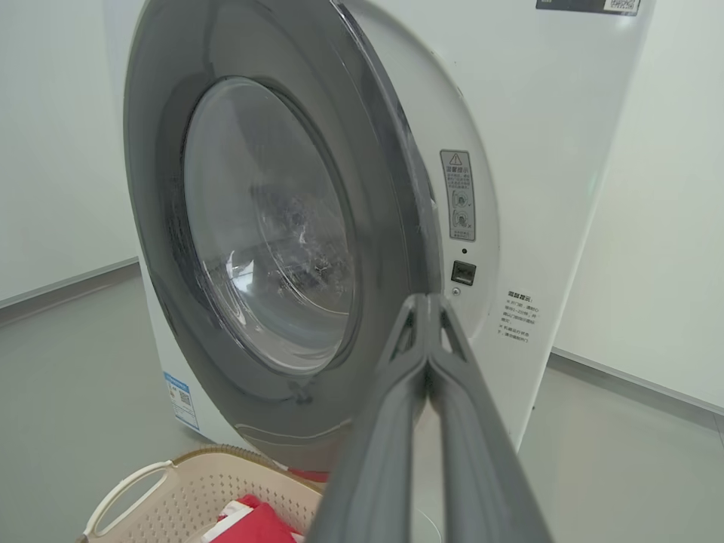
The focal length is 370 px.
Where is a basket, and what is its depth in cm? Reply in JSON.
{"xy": [219, 473], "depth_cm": 49.6}
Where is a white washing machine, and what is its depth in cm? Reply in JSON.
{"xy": [367, 138], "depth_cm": 19.8}
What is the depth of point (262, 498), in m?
0.49
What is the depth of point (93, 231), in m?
0.99
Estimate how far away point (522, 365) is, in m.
0.33
